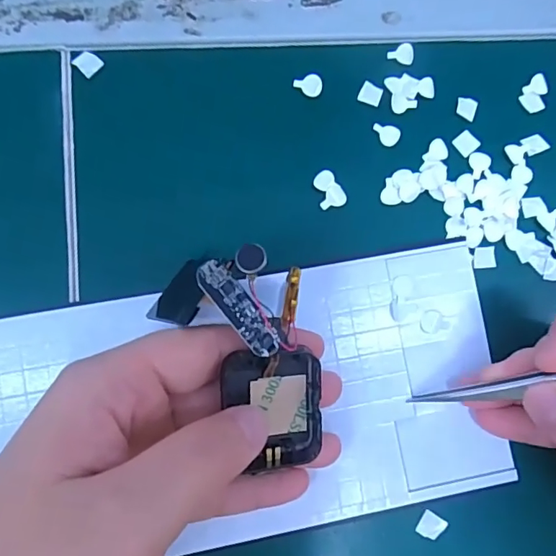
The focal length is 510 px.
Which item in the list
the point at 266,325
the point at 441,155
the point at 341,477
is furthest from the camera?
the point at 441,155

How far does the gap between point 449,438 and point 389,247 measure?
80mm

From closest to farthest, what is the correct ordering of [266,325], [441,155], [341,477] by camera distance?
[266,325], [341,477], [441,155]

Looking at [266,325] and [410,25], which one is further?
[410,25]

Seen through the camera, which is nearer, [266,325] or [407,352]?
[266,325]

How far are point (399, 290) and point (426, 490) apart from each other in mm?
78

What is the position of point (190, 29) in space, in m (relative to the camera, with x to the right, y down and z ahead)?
(-0.036, -0.103, 0.210)

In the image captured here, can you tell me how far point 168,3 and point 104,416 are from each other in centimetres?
16.9

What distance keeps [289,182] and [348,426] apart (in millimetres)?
100

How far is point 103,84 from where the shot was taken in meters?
0.206

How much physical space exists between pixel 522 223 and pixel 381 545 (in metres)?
0.156

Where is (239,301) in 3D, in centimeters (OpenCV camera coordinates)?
(-1.2, 0.7, 15.7)

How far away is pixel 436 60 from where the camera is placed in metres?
0.218

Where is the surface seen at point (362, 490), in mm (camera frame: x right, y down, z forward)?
(32, 80, 191)

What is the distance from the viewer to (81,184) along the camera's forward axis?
20.0 centimetres

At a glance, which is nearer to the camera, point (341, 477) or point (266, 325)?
point (266, 325)

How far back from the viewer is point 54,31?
0.205 m

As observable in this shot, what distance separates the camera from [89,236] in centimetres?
19.8

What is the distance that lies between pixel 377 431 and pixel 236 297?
0.276 ft

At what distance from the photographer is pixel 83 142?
0.663 feet

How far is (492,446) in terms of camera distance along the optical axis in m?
0.202

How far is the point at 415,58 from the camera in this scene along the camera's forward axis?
218mm

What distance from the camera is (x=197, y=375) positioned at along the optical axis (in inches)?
6.25
